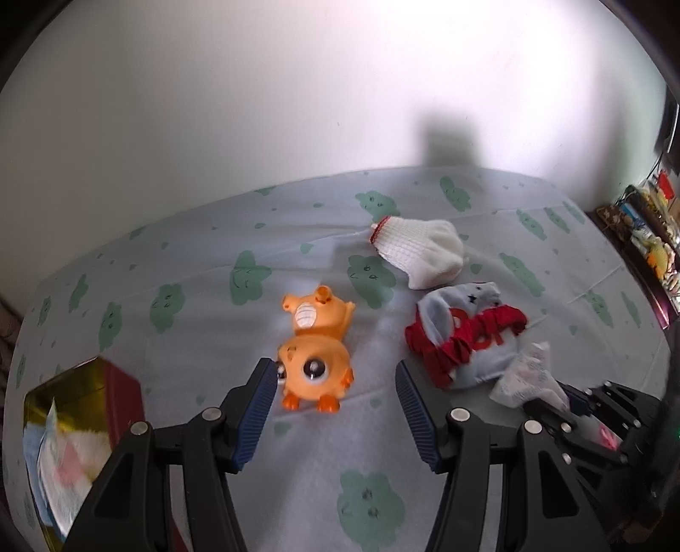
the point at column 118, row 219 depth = 28.9 cm
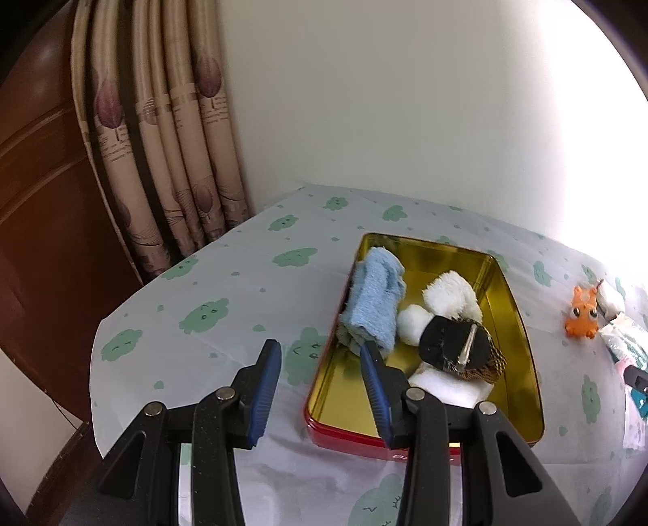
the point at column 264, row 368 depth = 9.1 cm
